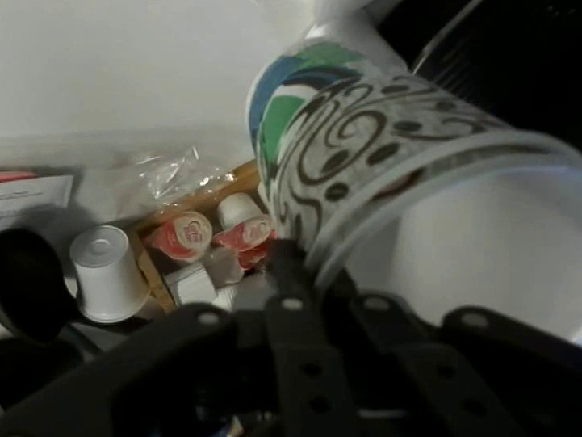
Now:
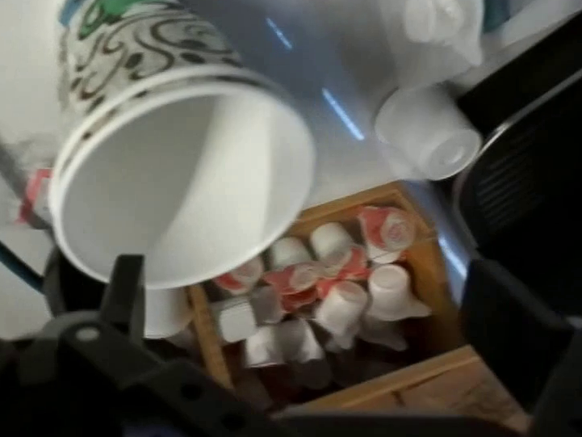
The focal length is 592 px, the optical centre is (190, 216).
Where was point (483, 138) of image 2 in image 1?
[411, 62]
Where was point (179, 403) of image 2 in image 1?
on the gripper
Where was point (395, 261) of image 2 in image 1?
hidden
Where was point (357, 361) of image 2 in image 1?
hidden
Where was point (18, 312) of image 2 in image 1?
out of view
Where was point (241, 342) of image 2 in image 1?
hidden
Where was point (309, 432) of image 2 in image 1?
on the gripper
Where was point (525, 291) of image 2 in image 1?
on the gripper
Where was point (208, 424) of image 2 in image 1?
on the gripper
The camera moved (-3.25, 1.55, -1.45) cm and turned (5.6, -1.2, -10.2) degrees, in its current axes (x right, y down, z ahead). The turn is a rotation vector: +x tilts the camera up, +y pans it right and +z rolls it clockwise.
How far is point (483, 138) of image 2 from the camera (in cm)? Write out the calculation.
Same point in image 1: (411, 62)
Lens distortion: small
Corrected for the turn = (411, 62) rotated by (-5.6, 1.2, 10.2) degrees = (440, 163)
Parallax in x = 440 - 483 = -43 px
Pixels from centre = 440 - 190 = 250 px
Depth = (focal length · move right - pixels from centre · move ahead) / parallax = (592 · (-3.25) - 250 · (-1.45)) / (-43) = (-1924 - (-362.5)) / (-43) = -1561.5 / (-43) = 36.3 cm
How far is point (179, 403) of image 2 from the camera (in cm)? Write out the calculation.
Same point in image 1: it moves with the camera, so can't triangulate
Depth ≈ 8.8 cm
